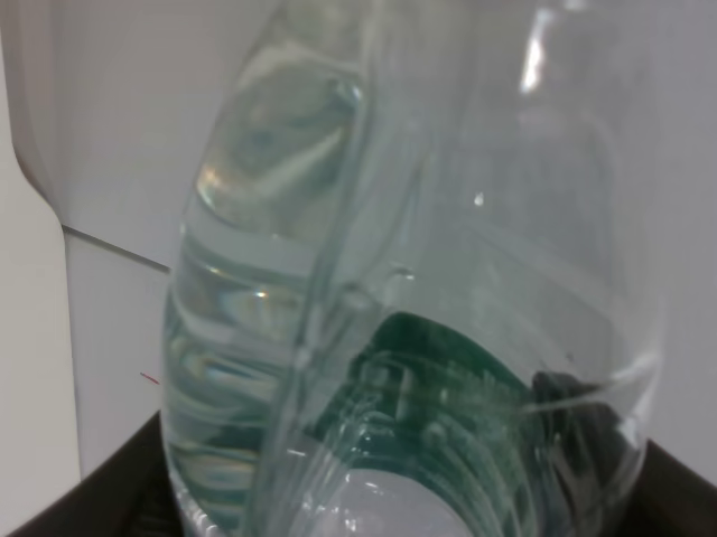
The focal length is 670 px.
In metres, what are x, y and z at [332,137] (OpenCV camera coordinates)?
(-0.009, -0.053, 0.265)

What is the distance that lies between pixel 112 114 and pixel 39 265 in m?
0.070

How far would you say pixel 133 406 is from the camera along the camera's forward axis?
373 millimetres

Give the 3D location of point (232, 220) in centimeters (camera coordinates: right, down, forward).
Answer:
(-5.3, -2.2, 28.7)

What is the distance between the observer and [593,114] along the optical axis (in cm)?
22.8

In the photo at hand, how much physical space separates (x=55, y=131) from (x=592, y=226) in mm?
208

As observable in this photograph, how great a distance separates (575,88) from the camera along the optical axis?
229 millimetres

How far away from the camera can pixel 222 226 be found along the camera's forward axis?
289mm

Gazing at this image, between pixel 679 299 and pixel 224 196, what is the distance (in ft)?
0.594

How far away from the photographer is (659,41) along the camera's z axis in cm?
21.4

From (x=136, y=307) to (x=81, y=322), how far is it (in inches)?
1.31

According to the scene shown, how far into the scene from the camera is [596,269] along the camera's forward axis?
0.252 metres

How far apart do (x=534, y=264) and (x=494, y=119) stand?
2.29 inches

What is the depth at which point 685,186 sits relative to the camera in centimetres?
22.5

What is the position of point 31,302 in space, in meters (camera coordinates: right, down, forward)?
(-0.138, 0.013, 0.290)

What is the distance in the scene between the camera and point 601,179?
0.237m

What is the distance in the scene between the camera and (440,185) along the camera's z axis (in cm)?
25.9

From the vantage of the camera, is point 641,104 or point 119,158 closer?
point 641,104

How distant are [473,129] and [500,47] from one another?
0.029 meters
